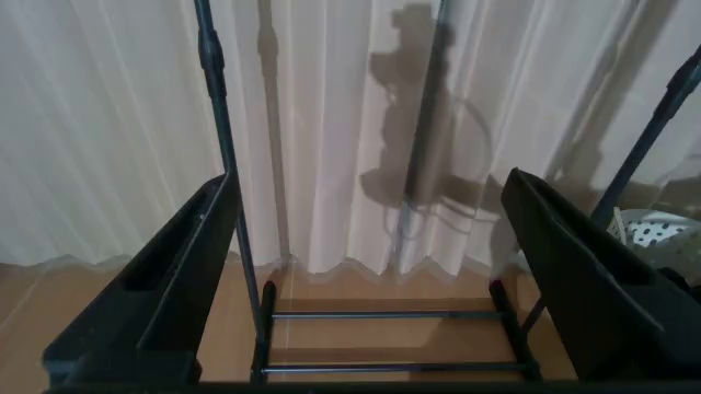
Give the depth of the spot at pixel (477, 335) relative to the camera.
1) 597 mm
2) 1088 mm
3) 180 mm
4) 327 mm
2
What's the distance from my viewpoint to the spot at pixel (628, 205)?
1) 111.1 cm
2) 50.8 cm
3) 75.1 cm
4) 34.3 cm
1
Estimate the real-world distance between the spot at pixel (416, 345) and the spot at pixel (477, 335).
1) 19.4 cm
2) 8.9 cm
1
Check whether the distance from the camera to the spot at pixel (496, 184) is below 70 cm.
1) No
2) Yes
1
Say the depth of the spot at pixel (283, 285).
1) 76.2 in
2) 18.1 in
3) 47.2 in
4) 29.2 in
3
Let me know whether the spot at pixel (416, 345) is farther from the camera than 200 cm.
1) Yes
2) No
2
